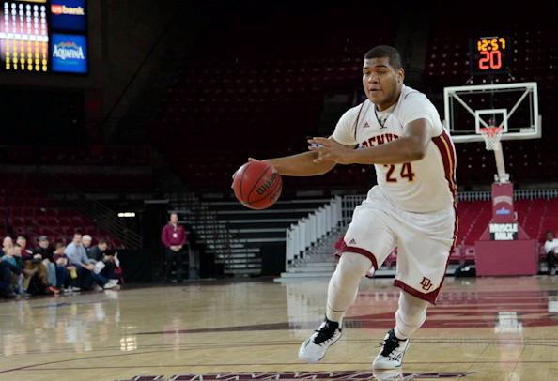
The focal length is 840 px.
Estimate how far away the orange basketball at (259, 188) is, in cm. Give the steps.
Endpoints: (231, 185), (282, 185)
True size: about 28.5 cm
Apparent size = 282 - 231 = 51 px
Distance from the camera = focal length * true size / apparent size = 840 * 28.5 / 51 = 469.4 cm
